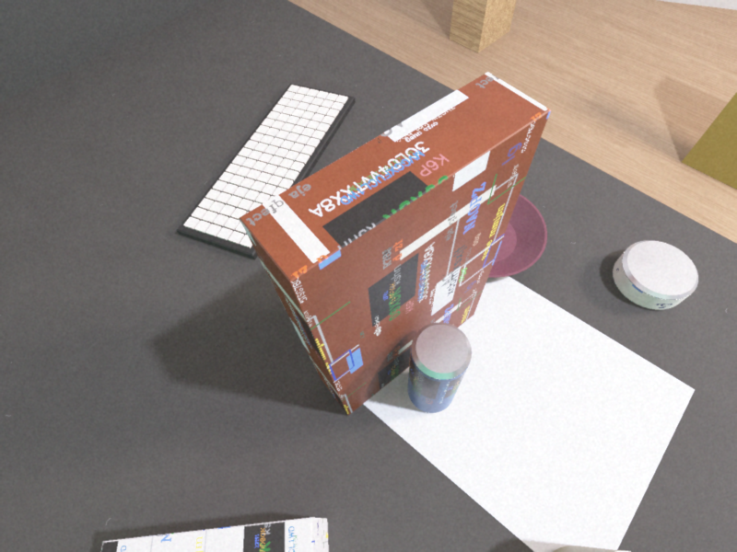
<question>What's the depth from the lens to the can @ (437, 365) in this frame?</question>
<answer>14.0 in.</answer>
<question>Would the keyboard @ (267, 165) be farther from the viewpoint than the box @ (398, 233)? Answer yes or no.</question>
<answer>Yes.</answer>
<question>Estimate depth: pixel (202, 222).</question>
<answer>23.8 in.</answer>
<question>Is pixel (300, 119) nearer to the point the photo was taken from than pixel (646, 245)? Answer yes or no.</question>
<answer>No.</answer>
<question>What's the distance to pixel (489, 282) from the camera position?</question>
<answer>21.5 in.</answer>
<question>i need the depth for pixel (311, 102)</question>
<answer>28.7 in.</answer>
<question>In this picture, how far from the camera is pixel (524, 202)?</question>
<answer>23.0 in.</answer>
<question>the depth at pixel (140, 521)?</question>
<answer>16.9 in.</answer>
